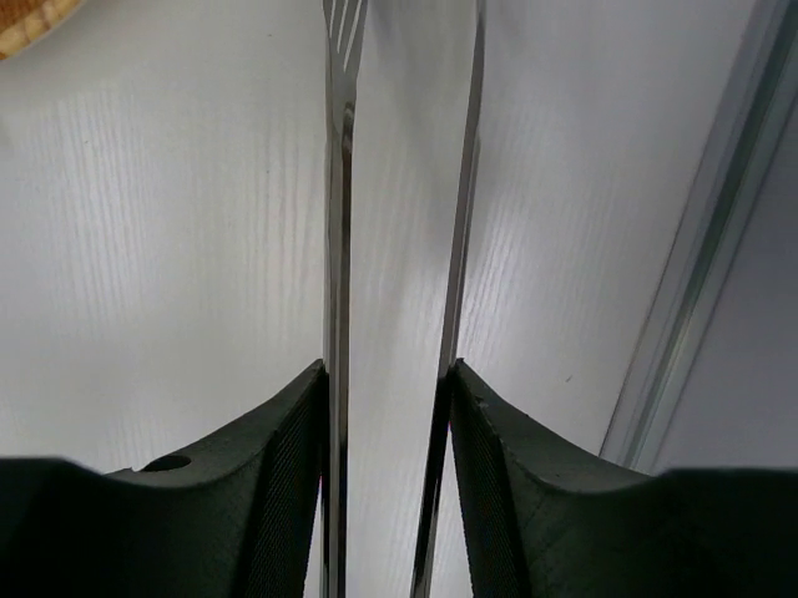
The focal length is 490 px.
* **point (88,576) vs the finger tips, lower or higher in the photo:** lower
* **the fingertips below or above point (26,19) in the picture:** below
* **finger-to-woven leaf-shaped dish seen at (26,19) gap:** 6.6 in
